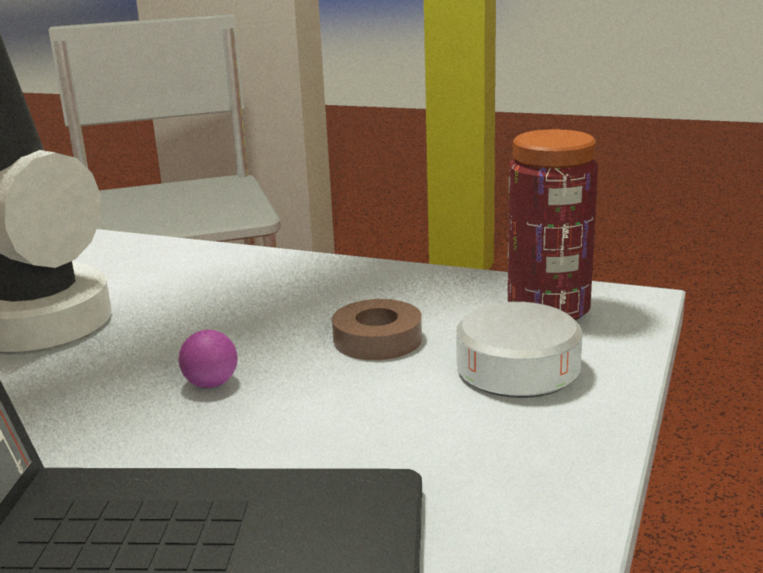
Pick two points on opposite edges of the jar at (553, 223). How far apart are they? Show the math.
Real span ≈ 6.3 cm
Endpoints: (509, 221), (594, 226)
Apparent span = √((594 − 509)² + (226 − 221)²) = 85 px
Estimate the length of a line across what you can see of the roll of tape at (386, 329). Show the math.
Real span ≈ 6.5 cm
Endpoints: (332, 329), (421, 329)
Apparent span = 421 − 332 = 89 px
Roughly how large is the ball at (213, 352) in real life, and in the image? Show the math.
Real span ≈ 3.8 cm
Endpoints: (187, 379), (228, 338)
Apparent span = √((228 − 187)² + (379 − 338)²) = 58 px
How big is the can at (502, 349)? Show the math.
Real span ≈ 8.2 cm
Endpoints: (456, 349), (581, 349)
Apparent span = 581 − 456 = 125 px
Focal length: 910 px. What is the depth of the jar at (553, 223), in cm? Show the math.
Distance = focal length × real span ÷ apparent span = 910 × 6.3 ÷ 85 = 67.4 cm
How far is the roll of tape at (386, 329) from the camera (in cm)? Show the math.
Distance = focal length × real span ÷ apparent span = 910 × 6.5 ÷ 89 = 66.5 cm
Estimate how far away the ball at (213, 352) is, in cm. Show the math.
Distance = focal length × real span ÷ apparent span = 910 × 3.8 ÷ 58 = 59.6 cm
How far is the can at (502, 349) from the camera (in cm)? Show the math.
Distance = focal length × real span ÷ apparent span = 910 × 8.2 ÷ 125 = 59.7 cm
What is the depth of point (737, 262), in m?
2.842
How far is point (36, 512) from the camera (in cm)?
48.0
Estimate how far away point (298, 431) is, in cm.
56.9
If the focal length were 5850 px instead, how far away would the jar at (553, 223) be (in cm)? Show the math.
Distance = focal length × real span ÷ apparent span = 5850 × 6.3 ÷ 85 = 433.6 cm
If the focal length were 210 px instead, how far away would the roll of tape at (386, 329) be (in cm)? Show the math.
Distance = focal length × real span ÷ apparent span = 210 × 6.5 ÷ 89 = 15.3 cm
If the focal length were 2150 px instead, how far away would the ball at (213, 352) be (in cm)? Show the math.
Distance = focal length × real span ÷ apparent span = 2150 × 3.8 ÷ 58 = 140.9 cm
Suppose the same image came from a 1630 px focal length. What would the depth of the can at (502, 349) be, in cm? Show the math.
Distance = focal length × real span ÷ apparent span = 1630 × 8.2 ÷ 125 = 106.9 cm
